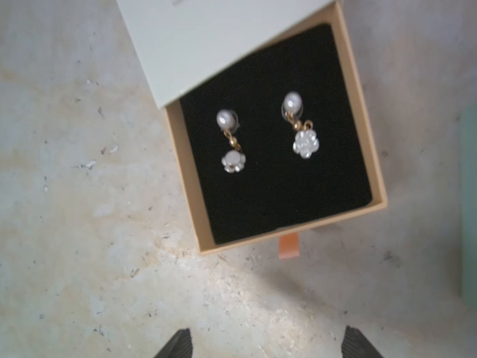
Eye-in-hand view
Robot, how far up or down in your own frame do you need to shift to line up with the tray seen at (362, 134)?
[A] up: 67mm
[B] down: 67mm
A
gripper has to go right for the tray seen at (362, 134)?
[A] No
[B] Yes
B
Would the gripper still be short of the tray seen at (362, 134) after advancing 30mm in the direction it points?
[A] Yes
[B] No
A
